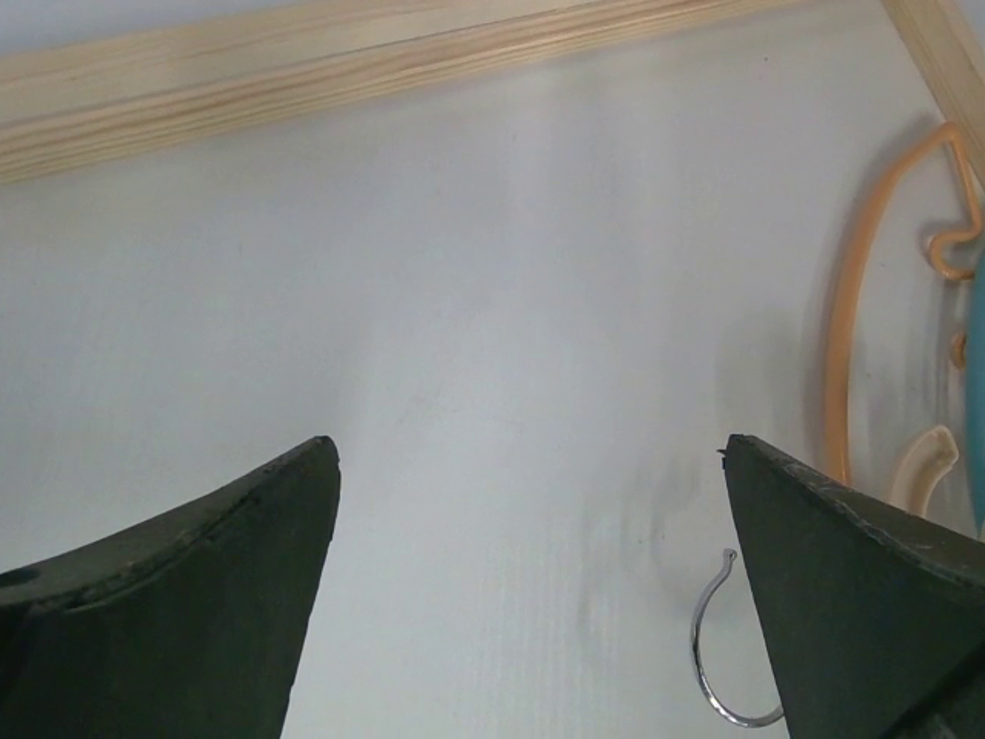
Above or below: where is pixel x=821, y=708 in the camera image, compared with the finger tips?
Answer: below
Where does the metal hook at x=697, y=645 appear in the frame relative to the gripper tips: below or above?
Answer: below
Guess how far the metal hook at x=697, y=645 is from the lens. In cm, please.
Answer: 23.9
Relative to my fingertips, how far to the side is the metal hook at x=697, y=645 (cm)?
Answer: 5.9 right
